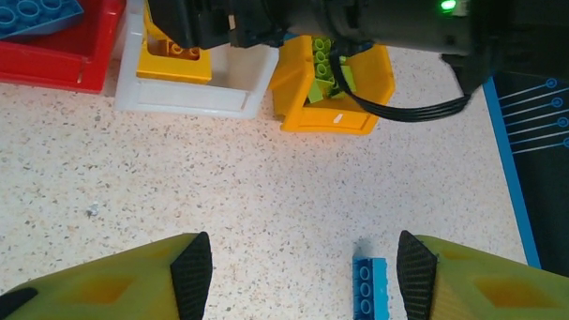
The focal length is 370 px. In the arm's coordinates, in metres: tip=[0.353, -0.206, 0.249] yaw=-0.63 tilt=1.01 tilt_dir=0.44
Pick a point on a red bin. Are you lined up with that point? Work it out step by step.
Red bin: at (57, 67)
Going straight down, the gripper lands at: (115, 255)
Error right in the picture ~ -0.066 m
Error up in the picture ~ 0.120 m
Picture right, in the arm's axes = (cos(yaw), sin(yaw)) = (cos(-0.63), sin(-0.63)) = (0.808, -0.589)
Picture up, in the arm's axes = (-sin(yaw), cos(yaw)) = (0.589, 0.808)
Move = error right * picture right + error up * picture up = -0.066 * (0.808, -0.589) + 0.120 * (0.589, 0.808) = (0.017, 0.136) m
Goal = tip + move = (0.353, -0.206) + (0.017, 0.136) = (0.370, -0.070) m
Distance to move = sqrt(0.017**2 + 0.136**2) = 0.137 m
Lined up (within 0.02 m)? 0.137 >= 0.02, so no
